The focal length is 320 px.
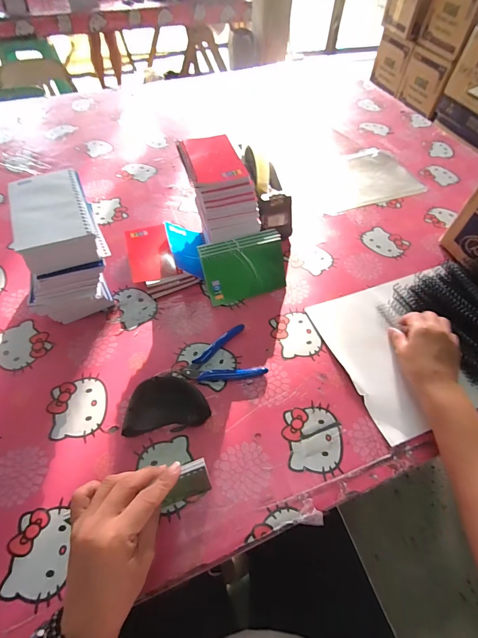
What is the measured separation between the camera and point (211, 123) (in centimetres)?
87.6

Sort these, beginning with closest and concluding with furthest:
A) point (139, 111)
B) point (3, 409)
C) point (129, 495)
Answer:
point (129, 495) → point (3, 409) → point (139, 111)

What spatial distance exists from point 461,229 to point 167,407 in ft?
1.828

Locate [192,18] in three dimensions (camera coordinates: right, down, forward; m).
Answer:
(-0.229, -1.467, 1.550)

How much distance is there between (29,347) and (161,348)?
191 mm

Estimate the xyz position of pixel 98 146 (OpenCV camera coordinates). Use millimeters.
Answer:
(-344, -422, 777)

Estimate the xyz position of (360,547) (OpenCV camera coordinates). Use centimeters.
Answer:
(40.5, 76.0, 105.7)

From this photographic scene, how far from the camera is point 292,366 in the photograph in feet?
1.493

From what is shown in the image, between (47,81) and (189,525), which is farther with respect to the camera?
(47,81)

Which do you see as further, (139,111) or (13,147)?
(139,111)

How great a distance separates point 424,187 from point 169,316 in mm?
625

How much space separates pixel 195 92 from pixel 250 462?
109.1 cm

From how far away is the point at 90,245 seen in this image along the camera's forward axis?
38.3 cm

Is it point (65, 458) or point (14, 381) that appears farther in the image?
point (14, 381)

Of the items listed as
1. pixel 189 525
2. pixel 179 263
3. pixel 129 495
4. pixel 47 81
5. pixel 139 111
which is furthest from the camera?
pixel 47 81

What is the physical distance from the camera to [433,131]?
84.1cm

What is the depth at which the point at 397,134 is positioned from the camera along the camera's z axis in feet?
2.728

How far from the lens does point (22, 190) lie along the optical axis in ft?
1.280

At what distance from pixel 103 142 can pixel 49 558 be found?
0.837 meters

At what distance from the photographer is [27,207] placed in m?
0.377

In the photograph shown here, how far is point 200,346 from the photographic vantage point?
0.472 meters

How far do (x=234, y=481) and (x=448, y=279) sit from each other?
17.11 inches

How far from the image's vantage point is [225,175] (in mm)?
459
